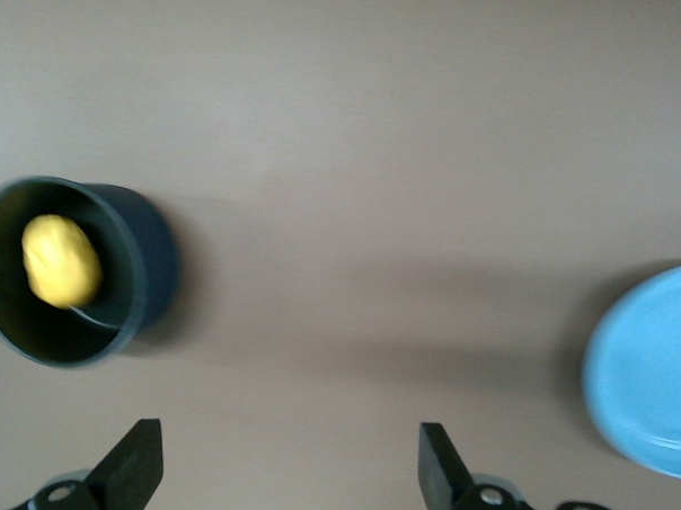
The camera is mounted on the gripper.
Estimate depth: the blue plate at 631,368.
388 millimetres
does the tool need to go right to center on the blue plate at 631,368
(Y/N)
Y
